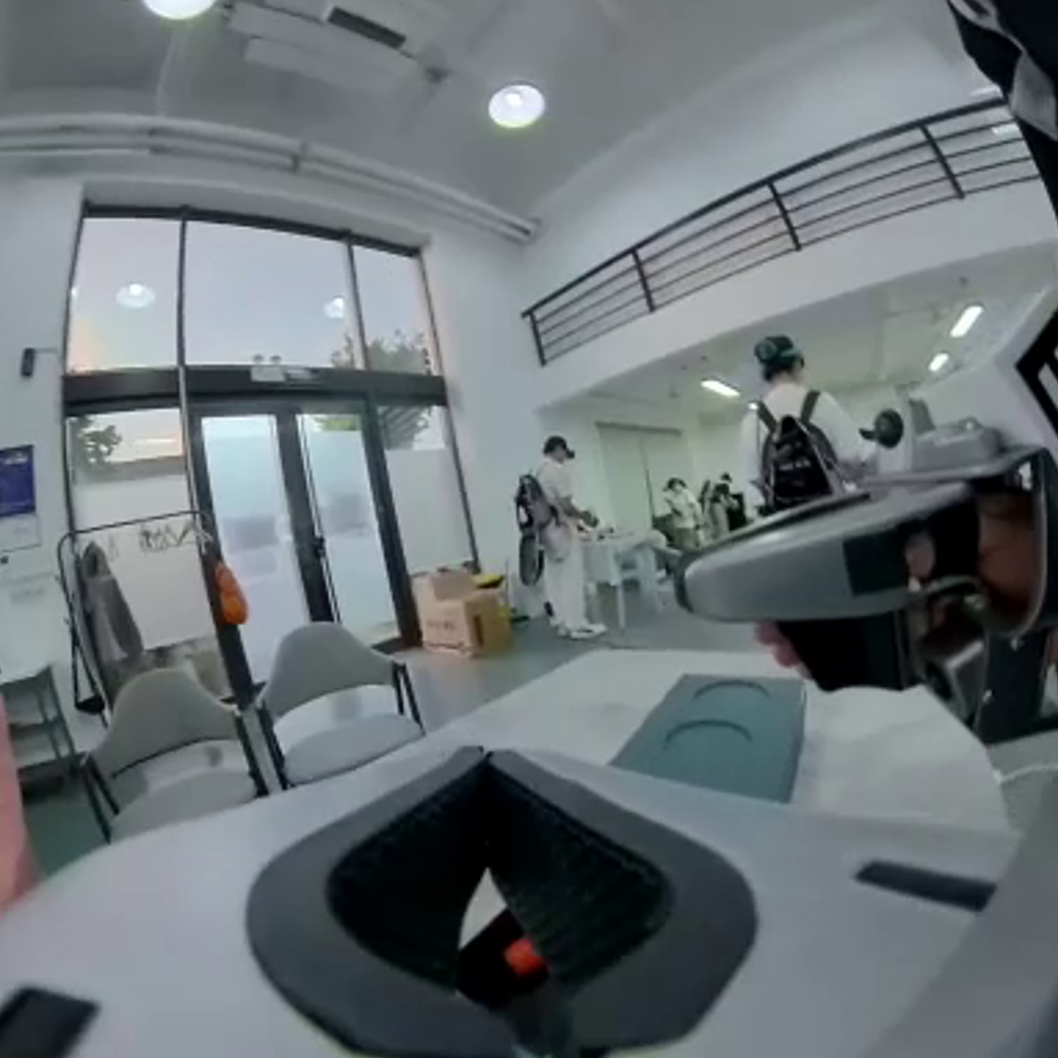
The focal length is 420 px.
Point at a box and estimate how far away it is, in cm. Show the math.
Position in the image: (473, 625)
Opposite edges: (421, 622), (509, 622)
Span in the image = 509 − 421 = 88 px
Real span ≈ 81.3 cm
Depth = focal length × real span / span in the image = 420 × 81.3 / 88 = 388.0 cm
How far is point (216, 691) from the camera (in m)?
2.749
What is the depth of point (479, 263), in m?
4.527
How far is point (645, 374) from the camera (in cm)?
430.2
